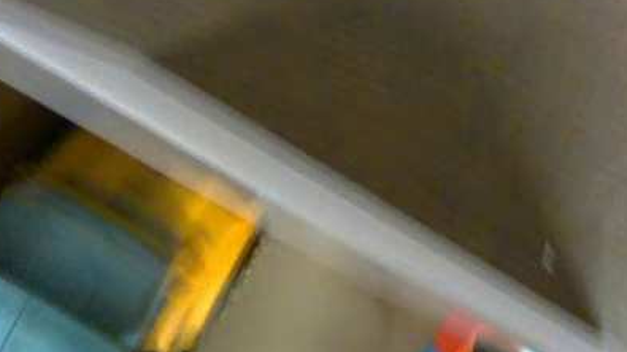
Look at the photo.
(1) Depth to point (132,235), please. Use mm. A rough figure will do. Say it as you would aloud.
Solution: one hundred thirteen millimetres
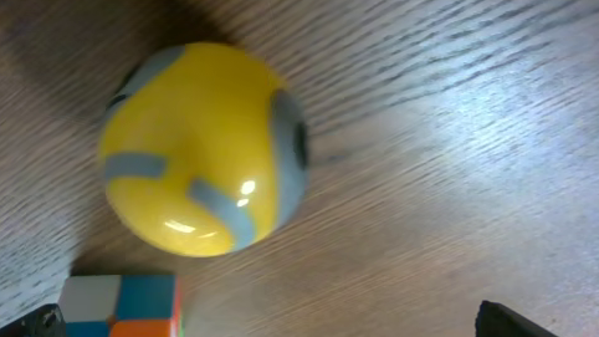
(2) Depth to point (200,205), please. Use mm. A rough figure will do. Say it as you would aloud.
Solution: eighty-nine millimetres
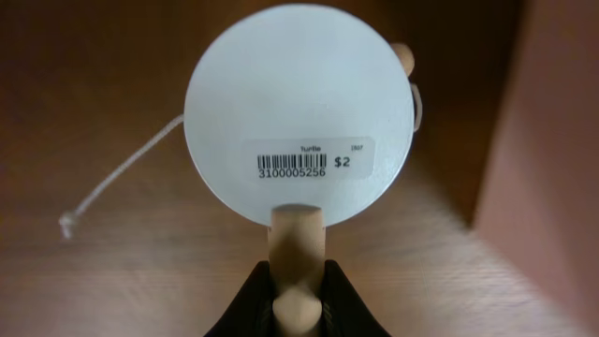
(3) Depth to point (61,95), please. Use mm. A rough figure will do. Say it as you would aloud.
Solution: one hundred fifty-seven millimetres
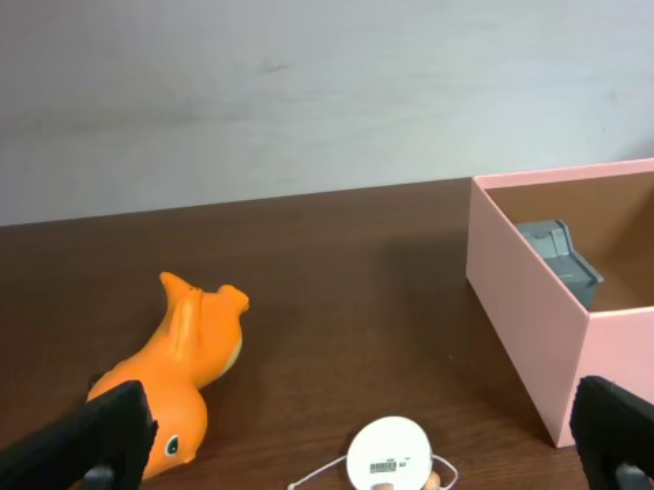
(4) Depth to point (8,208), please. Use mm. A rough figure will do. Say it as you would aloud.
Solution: six hundred twenty-eight millimetres
